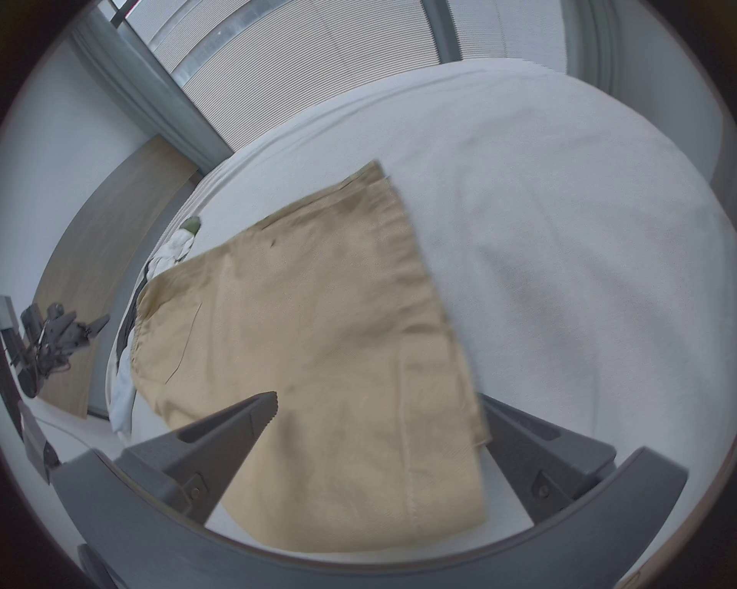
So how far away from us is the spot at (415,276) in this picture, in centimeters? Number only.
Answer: 11.5
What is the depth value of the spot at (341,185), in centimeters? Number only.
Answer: 18.5
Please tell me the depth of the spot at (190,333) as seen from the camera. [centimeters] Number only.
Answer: 18.8
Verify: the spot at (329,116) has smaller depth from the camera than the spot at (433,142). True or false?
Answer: False
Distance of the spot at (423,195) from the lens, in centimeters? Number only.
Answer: 14.1
